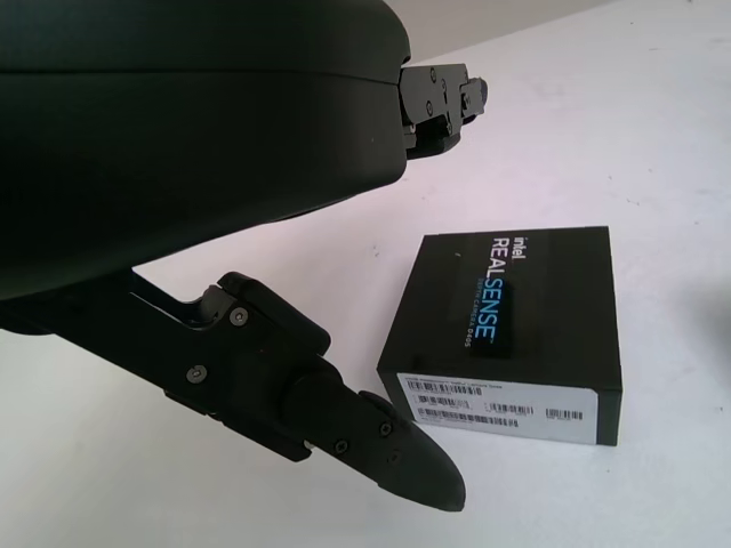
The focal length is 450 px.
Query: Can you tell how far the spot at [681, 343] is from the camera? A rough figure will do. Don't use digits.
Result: two hundred three millimetres
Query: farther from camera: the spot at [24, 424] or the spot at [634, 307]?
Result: the spot at [24, 424]
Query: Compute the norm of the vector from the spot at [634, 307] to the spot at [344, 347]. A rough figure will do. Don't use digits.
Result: one hundred fifty-seven millimetres
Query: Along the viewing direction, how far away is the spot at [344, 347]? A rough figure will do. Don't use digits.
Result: two hundred seventy-one millimetres
